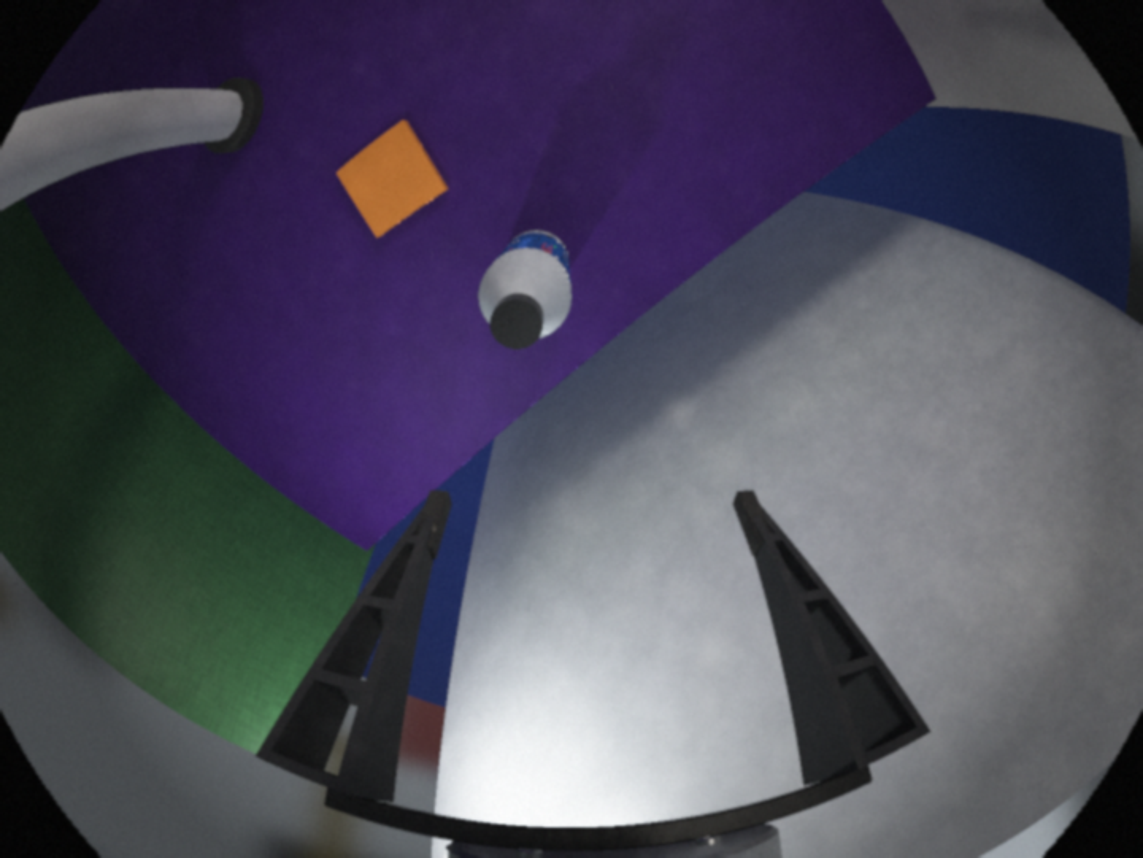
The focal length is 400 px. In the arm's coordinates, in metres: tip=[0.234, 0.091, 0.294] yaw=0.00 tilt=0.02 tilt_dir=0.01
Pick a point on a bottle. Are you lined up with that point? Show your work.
Bottle: pixel (529, 280)
Where the gripper would land: (574, 289)
Offset right in the image ~ -0.032 m
Offset up in the image ~ 0.046 m
Image right, in the arm's axes = (cos(yaw), sin(yaw)) = (cos(0.00), sin(0.00)) = (1.000, 0.000)
Image up, in the arm's axes = (-sin(yaw), cos(yaw)) = (0.000, 1.000)
Move = offset right * image right + offset up * image up = -0.032 * (1.000, 0.000) + 0.046 * (0.000, 1.000) = (-0.032, 0.046) m
Goal = tip + move = (0.234, 0.091) + (-0.032, 0.046) = (0.202, 0.137) m
Distance to move = sqrt((-0.032)**2 + 0.046**2) = 0.056 m
Lined up (within 0.02 m)? 0.056 >= 0.02, so no
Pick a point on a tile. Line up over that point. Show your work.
Tile: pixel (391, 178)
Where the gripper would land: (574, 289)
Offset right in the image ~ -0.173 m
Offset up in the image ~ 0.126 m
Image right, in the arm's axes = (cos(yaw), sin(yaw)) = (cos(0.00), sin(0.00)) = (1.000, 0.000)
Image up, in the arm's axes = (-sin(yaw), cos(yaw)) = (0.000, 1.000)
Move = offset right * image right + offset up * image up = -0.173 * (1.000, 0.000) + 0.126 * (0.000, 1.000) = (-0.173, 0.126) m
Goal = tip + move = (0.234, 0.091) + (-0.173, 0.126) = (0.061, 0.217) m
Distance to move = sqrt((-0.173)**2 + 0.126**2) = 0.214 m
Lined up to begin with (within 0.02 m)? 0.214 >= 0.02, so no
